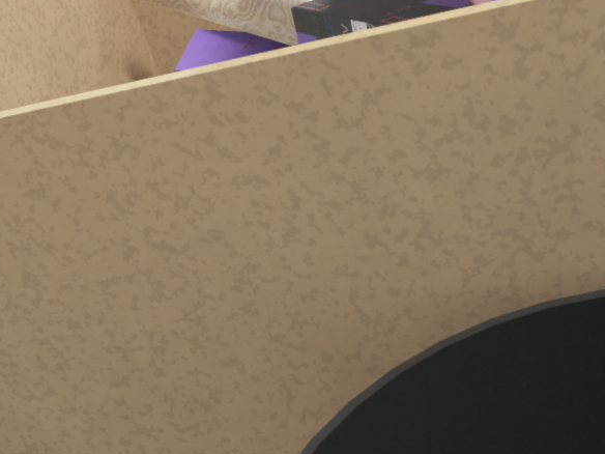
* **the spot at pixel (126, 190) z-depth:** 10.7 inches.
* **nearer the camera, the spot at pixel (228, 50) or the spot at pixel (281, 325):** The spot at pixel (281, 325).
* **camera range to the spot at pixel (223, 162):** 10.3 inches.
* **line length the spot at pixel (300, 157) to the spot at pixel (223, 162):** 0.9 inches.
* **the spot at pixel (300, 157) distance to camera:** 10.1 inches.
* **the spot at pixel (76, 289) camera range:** 11.6 inches.
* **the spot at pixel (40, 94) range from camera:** 17.9 inches.
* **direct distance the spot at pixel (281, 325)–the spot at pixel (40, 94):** 8.8 inches.
